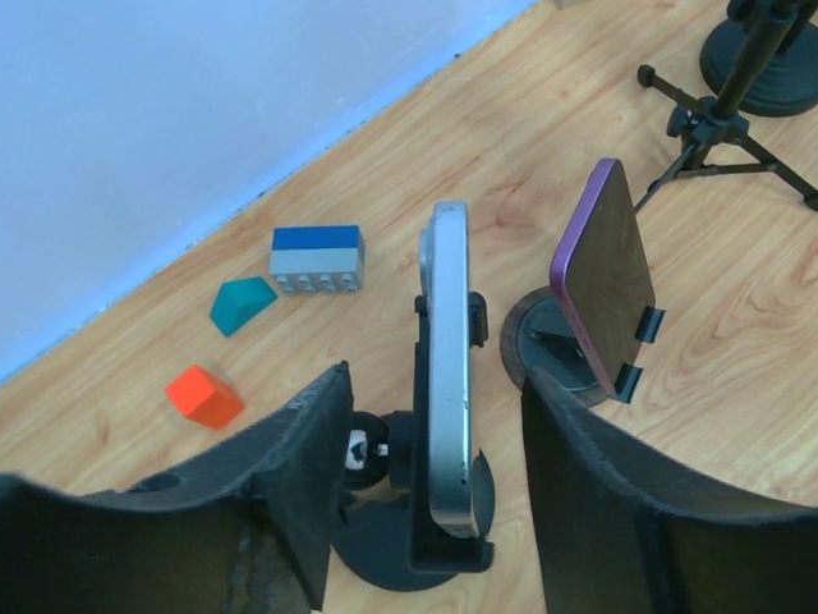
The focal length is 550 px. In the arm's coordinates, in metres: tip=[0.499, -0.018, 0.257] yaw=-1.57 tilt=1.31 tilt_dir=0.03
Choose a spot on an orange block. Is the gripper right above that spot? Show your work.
Orange block: pixel (203, 397)
Going straight down, the gripper lands at: (436, 376)
Offset right in the picture: about -0.167 m
Offset up in the picture: about 0.047 m (measured parallel to the ground, though from here the point appears below the landing spot)
Picture right, in the arm's axes = (cos(yaw), sin(yaw)) = (cos(-1.57), sin(-1.57)) = (0.001, -1.000)
Picture up, in the arm's axes = (-sin(yaw), cos(yaw)) = (1.000, 0.001)
Move = offset right * picture right + offset up * picture up = -0.167 * (0.001, -1.000) + 0.047 * (1.000, 0.001) = (0.047, 0.167) m
Target = tip + move = (0.499, -0.018) + (0.047, 0.167) = (0.546, 0.149) m
Length of the move = sqrt(0.047^2 + 0.167^2) = 0.173 m
Lined up (within 0.02 m)? 0.173 >= 0.02, so no
